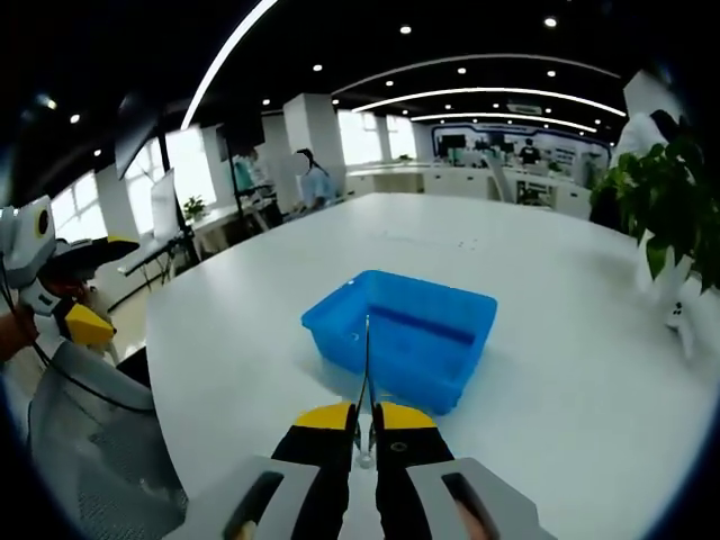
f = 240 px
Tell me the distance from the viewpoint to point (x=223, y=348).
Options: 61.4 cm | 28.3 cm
28.3 cm
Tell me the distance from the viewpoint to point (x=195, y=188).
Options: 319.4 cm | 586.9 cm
319.4 cm
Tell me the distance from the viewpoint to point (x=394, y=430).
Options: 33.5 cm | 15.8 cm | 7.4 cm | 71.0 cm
7.4 cm
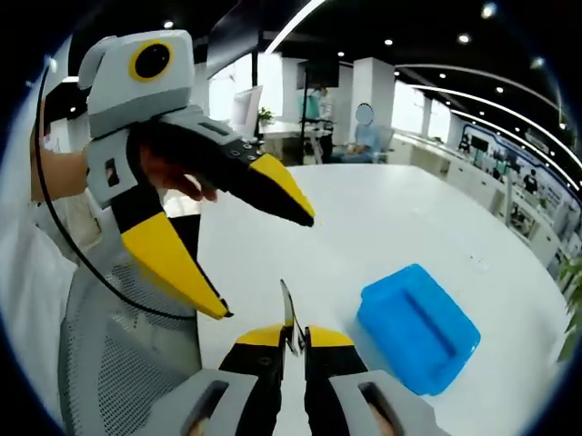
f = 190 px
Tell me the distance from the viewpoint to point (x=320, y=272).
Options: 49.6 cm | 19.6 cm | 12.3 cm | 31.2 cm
31.2 cm
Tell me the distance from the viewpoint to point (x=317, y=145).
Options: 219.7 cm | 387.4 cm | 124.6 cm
219.7 cm
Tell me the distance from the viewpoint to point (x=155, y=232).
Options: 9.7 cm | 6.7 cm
6.7 cm
